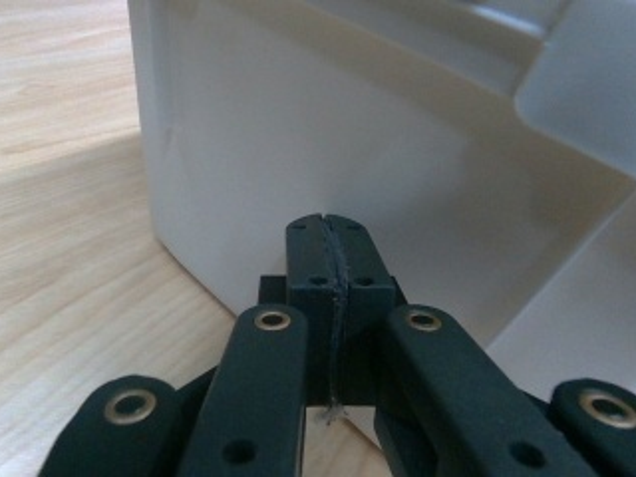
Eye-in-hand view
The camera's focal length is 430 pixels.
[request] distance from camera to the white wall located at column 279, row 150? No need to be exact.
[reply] approx. 11 centimeters
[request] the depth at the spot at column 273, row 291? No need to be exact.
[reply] approx. 9 centimeters
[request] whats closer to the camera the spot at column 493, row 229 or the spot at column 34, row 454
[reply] the spot at column 493, row 229
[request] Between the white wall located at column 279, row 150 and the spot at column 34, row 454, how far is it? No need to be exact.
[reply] approx. 11 centimeters
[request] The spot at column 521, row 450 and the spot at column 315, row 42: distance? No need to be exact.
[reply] approx. 8 centimeters
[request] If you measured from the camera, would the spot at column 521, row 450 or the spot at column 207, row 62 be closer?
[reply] the spot at column 521, row 450
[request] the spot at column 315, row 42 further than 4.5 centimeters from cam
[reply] yep
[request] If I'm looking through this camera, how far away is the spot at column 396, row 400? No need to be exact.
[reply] approx. 7 centimeters
